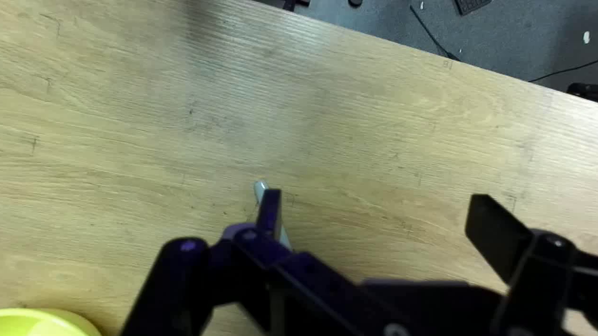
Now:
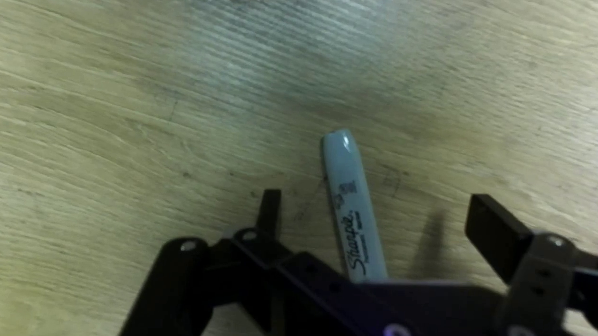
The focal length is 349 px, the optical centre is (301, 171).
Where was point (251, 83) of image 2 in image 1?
[217, 163]
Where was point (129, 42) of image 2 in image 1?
[159, 151]
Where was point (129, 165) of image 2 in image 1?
[165, 207]
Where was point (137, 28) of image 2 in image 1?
[162, 145]
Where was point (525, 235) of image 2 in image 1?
on the gripper
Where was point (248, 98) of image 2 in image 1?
[217, 169]
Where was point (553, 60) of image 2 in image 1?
[360, 133]
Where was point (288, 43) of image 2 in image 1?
[232, 142]
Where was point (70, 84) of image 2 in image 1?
[134, 173]
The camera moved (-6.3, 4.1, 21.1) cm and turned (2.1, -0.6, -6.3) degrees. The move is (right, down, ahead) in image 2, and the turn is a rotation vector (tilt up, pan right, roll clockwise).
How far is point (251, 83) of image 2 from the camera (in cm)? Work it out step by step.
Match in image 1: (217, 163)
Lens distortion: small
Without the rotation = (217, 163) rotated by (-2.1, 0.6, 6.3) degrees = (222, 167)
Parallax in y = 167 − 83 = 84 px
Pixels from centre = 167 − 171 = -4 px
Depth = (focal length × move down − pixels from centre × move ahead) / parallax = (349 × 4.1 − (-4) × 21.1) / 84 = (1430.9 − (-84.4)) / 84 = 1515.3 / 84 = 18.0 cm
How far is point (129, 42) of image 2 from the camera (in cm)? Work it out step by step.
Match in image 1: (159, 151)
Lens distortion: small
Without the rotation = (159, 151) rotated by (-2.1, 0.6, 6.3) degrees = (166, 149)
Parallax in y = 149 − 42 = 107 px
Pixels from centre = 149 − 171 = -22 px
Depth = (focal length × move down − pixels from centre × move ahead) / parallax = (349 × 4.1 − (-22) × 21.1) / 107 = (1430.9 − (-464.2)) / 107 = 1895.1 / 107 = 17.7 cm
